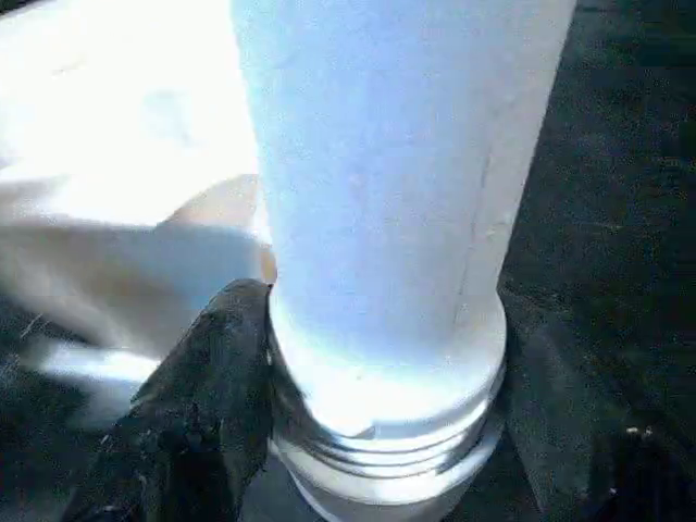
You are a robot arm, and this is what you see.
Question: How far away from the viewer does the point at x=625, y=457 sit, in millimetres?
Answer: Roughly 62 mm.

